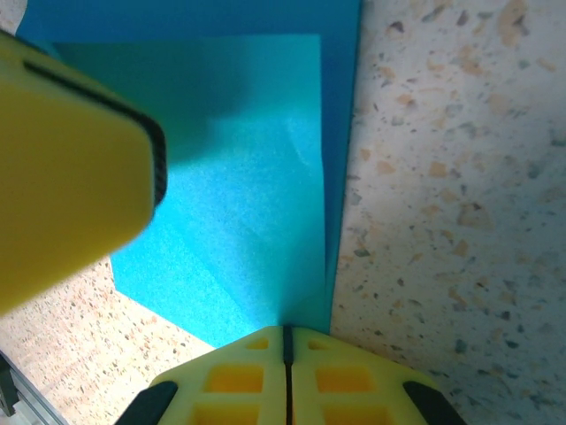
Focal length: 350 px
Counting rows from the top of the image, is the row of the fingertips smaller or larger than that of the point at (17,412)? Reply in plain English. The row number is smaller for the fingertips.
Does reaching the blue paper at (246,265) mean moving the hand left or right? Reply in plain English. To reach the blue paper, the hand has to go left.
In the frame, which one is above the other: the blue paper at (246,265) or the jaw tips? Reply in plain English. The blue paper at (246,265) appears above the jaw tips in the frame.
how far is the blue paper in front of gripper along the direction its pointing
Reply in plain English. The forward offset of the blue paper from the gripper's fingertips along the approach axis is 8 millimetres.
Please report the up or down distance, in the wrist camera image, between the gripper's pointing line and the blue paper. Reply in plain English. In the gripper frame, the vertical correction needed to align with the blue paper is 20 millimetres up.
